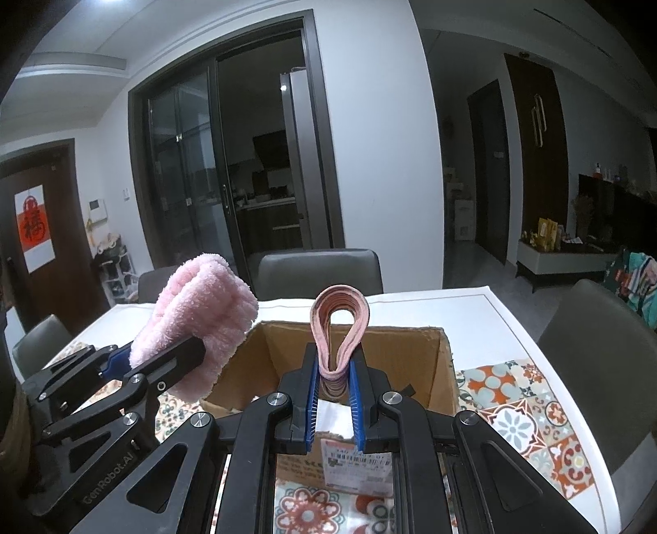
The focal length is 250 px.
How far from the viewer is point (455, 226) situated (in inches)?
122.46

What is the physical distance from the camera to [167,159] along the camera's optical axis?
56.41 inches

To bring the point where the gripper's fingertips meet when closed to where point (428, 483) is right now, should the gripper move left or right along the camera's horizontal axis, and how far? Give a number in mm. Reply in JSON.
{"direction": "right", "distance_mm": 21}

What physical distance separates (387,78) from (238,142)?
2.830 meters

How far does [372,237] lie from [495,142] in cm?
221.1

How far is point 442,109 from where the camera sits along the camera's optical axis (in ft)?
8.681

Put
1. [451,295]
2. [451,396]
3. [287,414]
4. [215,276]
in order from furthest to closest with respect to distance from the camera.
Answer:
[451,295] > [451,396] > [215,276] > [287,414]

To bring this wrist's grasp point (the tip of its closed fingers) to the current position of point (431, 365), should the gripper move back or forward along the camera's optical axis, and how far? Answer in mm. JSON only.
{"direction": "forward", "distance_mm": 146}

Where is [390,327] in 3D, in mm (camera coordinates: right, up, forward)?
(66, -50, 276)

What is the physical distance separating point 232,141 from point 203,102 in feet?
6.953

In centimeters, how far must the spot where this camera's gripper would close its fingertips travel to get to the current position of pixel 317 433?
8.0

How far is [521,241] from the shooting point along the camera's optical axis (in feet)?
6.181

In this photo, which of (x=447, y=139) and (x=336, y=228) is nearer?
(x=336, y=228)

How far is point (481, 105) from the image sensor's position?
2.094 m

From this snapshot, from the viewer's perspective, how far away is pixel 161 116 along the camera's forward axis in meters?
1.275

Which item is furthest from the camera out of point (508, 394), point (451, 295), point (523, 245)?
point (523, 245)

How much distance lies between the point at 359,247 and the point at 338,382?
4.513ft

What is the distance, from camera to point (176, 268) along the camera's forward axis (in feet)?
2.635

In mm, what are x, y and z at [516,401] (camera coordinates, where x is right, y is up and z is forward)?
(283, -181, 281)

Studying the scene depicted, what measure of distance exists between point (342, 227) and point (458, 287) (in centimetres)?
134.2

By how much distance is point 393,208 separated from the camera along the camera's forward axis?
1.324 metres

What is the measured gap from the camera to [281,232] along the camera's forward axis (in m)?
3.453

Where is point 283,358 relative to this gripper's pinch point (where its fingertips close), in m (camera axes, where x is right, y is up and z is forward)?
(-0.068, -0.067, 0.204)

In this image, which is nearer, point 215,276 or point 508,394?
point 215,276

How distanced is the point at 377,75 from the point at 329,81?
264 mm

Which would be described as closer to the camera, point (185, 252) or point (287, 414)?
point (287, 414)

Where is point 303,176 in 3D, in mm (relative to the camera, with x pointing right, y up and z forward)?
(-184, 679, 1510)
